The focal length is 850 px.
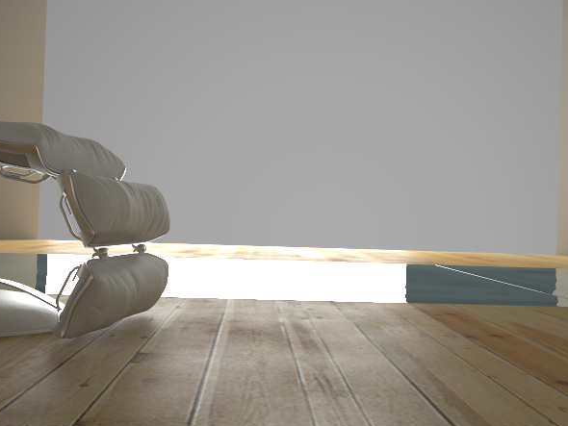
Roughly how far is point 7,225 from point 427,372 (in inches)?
262

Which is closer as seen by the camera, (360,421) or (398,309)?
(360,421)

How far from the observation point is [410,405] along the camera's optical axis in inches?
42.0

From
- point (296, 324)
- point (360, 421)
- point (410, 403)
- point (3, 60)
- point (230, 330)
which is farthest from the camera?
point (3, 60)

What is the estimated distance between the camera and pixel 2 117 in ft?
24.4

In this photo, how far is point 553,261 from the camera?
6.05 meters

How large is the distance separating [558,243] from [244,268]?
4.47 m

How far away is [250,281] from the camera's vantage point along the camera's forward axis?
316 centimetres

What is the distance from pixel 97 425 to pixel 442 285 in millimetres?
2449

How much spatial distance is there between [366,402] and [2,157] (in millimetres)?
825

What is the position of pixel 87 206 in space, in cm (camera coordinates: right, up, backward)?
(-34, 1, -148)

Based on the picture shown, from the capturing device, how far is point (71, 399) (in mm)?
1058

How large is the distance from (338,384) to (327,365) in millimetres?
150

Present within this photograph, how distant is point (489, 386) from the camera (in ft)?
3.96

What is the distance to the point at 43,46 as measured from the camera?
7.45 meters

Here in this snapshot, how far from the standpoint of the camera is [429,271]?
4.17 meters

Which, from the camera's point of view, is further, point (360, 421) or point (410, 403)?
point (410, 403)

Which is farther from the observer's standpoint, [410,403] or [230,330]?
[230,330]

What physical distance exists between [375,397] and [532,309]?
1.40 meters

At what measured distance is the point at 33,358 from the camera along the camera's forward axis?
135 centimetres

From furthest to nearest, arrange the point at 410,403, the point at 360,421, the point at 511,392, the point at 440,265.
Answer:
the point at 440,265
the point at 511,392
the point at 410,403
the point at 360,421

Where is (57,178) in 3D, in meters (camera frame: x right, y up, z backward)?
(-0.40, 0.06, -1.51)

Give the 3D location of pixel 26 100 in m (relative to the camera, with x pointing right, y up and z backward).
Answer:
(-2.21, 0.97, -7.44)
